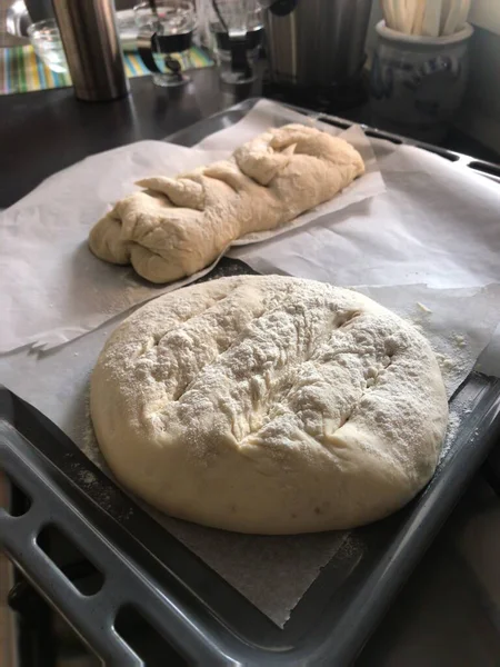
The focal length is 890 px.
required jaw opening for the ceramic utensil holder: 11.9 centimeters
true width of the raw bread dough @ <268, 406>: 20.2 centimeters
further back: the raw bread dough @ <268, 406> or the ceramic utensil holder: the ceramic utensil holder
